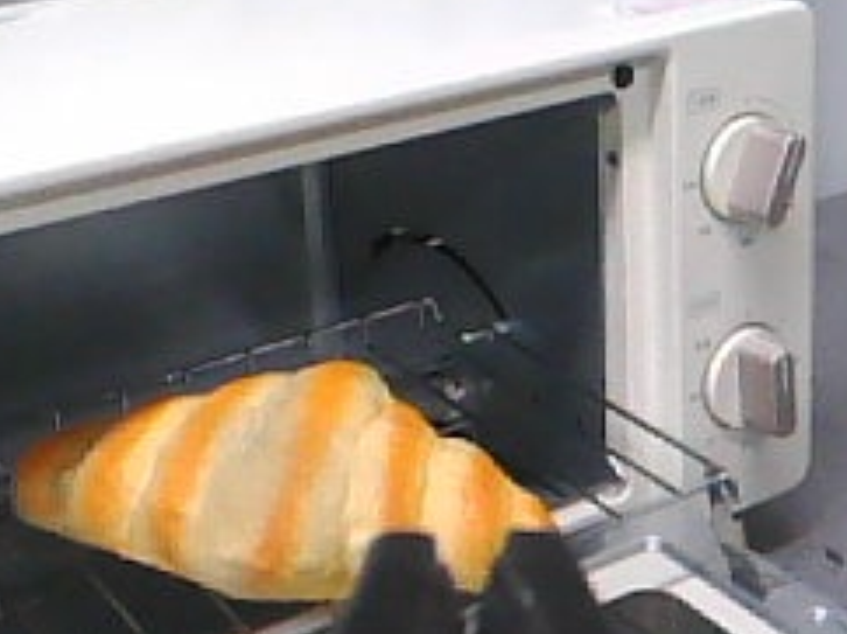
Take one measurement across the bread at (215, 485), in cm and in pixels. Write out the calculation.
Real size ~ 14.1 cm
Edges: (15, 496), (501, 471)
Apparent size = sqrt((501 - 15)**2 + (496 - 471)**2) = 487 px
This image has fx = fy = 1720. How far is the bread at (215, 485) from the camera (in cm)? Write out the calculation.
Distance = focal length * real size / apparent size = 1720 * 14.1 / 487 = 49.8 cm
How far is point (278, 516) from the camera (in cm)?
45.0
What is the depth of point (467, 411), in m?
0.62
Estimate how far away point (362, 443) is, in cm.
45.7
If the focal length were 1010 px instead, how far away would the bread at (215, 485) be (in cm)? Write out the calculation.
Distance = focal length * real size / apparent size = 1010 * 14.1 / 487 = 29.2 cm
